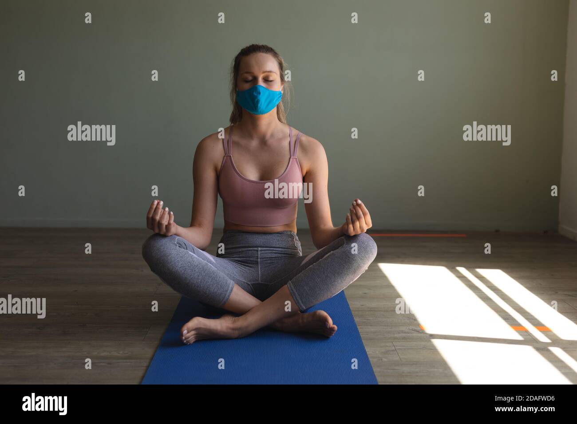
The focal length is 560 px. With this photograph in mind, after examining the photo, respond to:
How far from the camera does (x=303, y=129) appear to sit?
14.1 ft

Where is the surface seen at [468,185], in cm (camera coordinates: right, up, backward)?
(137, 20, -429)

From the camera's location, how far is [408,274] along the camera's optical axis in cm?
301

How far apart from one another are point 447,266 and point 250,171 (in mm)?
1511

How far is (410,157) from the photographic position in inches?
169

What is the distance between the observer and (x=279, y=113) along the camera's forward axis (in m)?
2.39

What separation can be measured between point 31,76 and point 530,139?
3.74 metres

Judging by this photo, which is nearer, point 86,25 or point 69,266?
point 69,266

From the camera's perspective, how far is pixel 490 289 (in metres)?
2.73

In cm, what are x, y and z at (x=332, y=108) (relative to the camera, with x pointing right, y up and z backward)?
(33, 78, -426)

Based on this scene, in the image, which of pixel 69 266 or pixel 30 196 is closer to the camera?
pixel 69 266

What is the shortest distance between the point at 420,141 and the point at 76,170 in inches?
103

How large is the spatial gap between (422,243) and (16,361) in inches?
107

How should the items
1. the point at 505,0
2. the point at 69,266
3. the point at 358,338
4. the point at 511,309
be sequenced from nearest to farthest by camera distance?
the point at 358,338, the point at 511,309, the point at 69,266, the point at 505,0

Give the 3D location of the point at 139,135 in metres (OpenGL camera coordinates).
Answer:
(-1.12, 0.58, -4.26)

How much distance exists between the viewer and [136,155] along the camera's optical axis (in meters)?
4.28

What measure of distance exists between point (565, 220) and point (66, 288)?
3.45 metres

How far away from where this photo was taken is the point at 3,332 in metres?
2.06

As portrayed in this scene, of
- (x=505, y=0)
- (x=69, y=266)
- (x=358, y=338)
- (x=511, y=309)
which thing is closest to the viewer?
(x=358, y=338)

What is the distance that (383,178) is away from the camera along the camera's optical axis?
170 inches

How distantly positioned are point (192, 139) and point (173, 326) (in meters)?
2.38

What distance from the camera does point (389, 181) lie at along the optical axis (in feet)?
14.2
